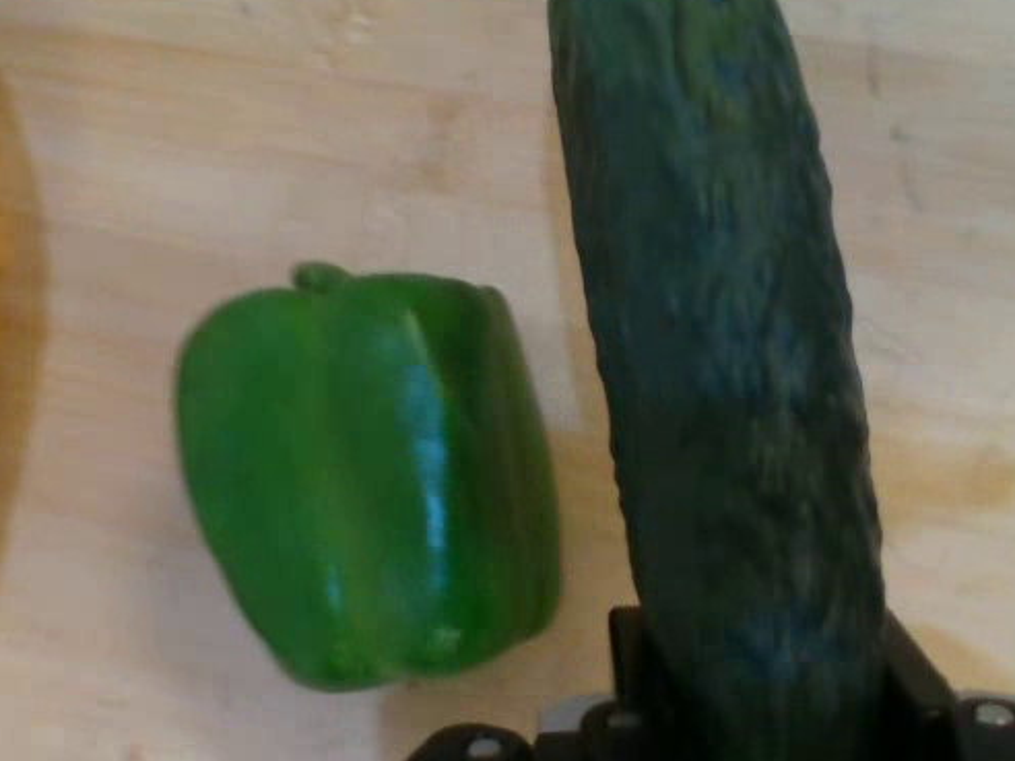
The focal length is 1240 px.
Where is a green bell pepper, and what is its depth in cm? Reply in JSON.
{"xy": [372, 506], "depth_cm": 22.8}
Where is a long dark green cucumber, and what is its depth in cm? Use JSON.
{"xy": [723, 384], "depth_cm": 13.9}
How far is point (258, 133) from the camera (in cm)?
30.8
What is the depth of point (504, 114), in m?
0.287
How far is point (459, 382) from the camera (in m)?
0.228
